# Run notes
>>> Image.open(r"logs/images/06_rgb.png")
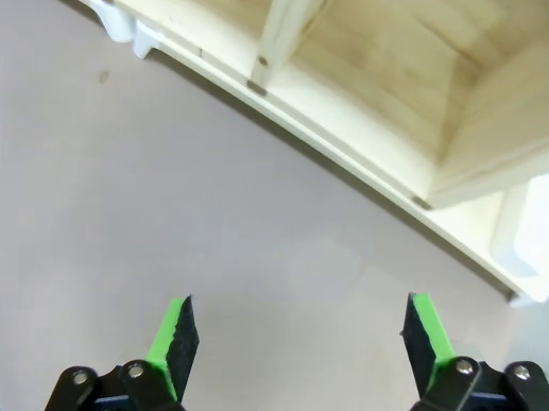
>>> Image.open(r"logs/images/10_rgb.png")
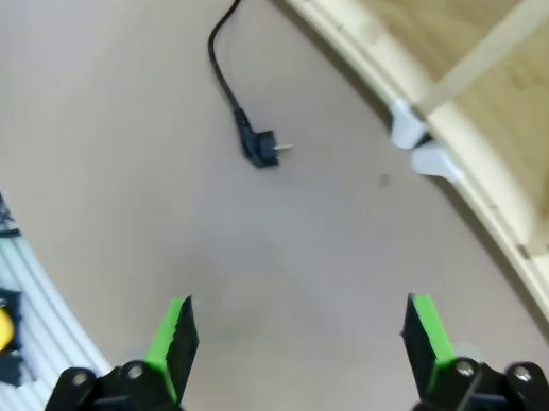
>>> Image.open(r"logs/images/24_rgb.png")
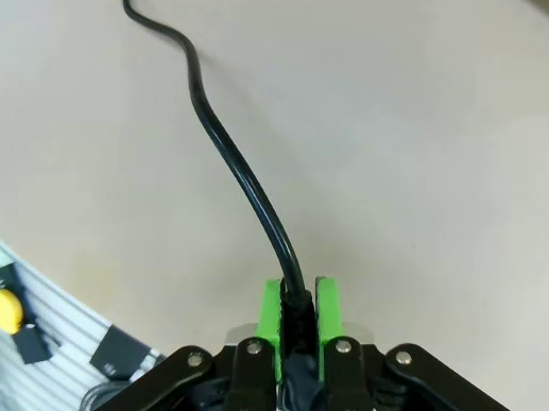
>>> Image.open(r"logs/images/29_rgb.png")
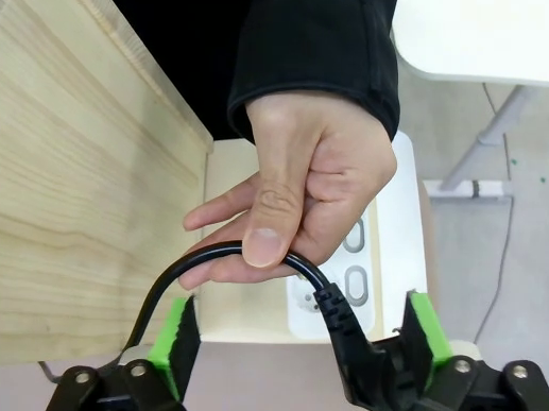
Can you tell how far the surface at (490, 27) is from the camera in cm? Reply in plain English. The camera is 44.5 cm from the surface at (490, 27).
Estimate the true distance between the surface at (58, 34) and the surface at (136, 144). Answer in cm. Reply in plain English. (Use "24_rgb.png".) Around 13.3 cm, point to point.
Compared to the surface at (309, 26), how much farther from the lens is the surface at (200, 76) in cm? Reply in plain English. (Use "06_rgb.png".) Depth difference is 7.4 cm.
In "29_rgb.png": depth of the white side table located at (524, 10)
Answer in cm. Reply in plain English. Around 44.6 cm.
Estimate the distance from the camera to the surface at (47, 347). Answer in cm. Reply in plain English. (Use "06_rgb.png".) Approximately 30.9 cm.
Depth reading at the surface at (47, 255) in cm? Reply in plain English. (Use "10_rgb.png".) Estimated at 36.0 cm.
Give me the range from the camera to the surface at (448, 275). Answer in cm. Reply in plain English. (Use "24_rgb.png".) I'd estimate 27.2 cm.
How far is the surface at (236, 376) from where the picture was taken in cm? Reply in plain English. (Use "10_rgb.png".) The depth is 36.0 cm.
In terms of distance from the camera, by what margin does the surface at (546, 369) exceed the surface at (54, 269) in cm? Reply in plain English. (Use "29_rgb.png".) That's about 88.3 cm.
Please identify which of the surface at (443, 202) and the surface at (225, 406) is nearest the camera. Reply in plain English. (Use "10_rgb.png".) The surface at (225, 406) is closest.
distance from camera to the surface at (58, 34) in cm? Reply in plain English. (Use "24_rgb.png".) About 27.7 cm.
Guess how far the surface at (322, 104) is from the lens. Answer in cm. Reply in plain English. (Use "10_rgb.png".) Looks like 42.3 cm.
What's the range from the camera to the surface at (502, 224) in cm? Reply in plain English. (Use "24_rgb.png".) That's 26.3 cm.
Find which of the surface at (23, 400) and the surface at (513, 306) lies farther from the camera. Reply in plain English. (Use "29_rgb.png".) The farther one is the surface at (513, 306).
